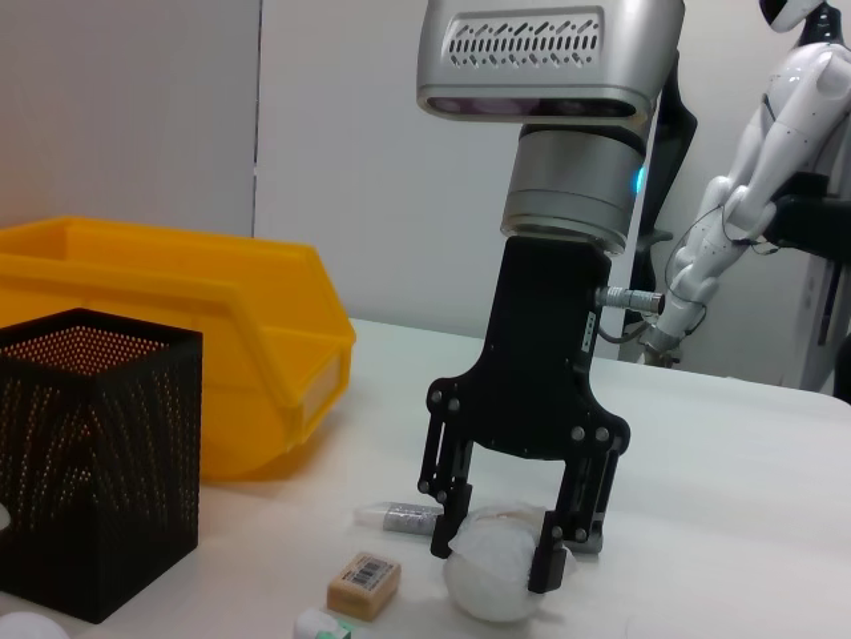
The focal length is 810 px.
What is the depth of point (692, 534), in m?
0.460
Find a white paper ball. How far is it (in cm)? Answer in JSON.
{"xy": [496, 589], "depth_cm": 34.5}
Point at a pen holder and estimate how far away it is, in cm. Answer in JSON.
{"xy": [93, 466], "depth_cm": 32.0}
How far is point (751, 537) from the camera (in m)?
0.464
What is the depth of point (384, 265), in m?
0.859
